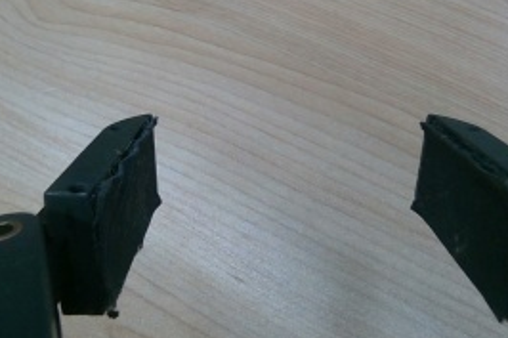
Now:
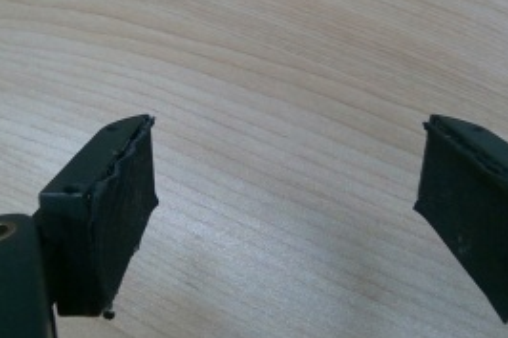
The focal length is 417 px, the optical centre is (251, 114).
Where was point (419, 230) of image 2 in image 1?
hidden
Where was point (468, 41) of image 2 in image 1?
[501, 68]
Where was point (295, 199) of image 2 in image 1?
[335, 206]
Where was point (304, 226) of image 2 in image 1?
[343, 231]
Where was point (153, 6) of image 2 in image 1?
[205, 21]
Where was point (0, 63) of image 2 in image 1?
[65, 66]
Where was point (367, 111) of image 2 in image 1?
[404, 129]
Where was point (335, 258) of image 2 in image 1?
[371, 263]
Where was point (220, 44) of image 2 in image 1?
[267, 59]
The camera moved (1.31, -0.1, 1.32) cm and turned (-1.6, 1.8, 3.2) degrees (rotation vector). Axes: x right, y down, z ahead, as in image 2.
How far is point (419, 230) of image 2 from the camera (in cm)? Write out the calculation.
Same point in image 1: hidden, so can't triangulate
Depth ≈ 13.6 cm
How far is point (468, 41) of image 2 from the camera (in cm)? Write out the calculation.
Same point in image 1: (501, 68)
Lens distortion: small
Without the rotation = (501, 68) rotated by (1.6, -1.8, -3.2) degrees = (481, 44)
Disparity in x = 481 - 468 = 13 px
Pixels from centre = 481 - 251 = 230 px
Depth = (focal length · move right - pixels from centre · move ahead) / disparity = (417 · 1.31 - 230 · 1.32) / 13 = (546.27 - 303.6) / 13 = 242.67 / 13 = 18.7 cm
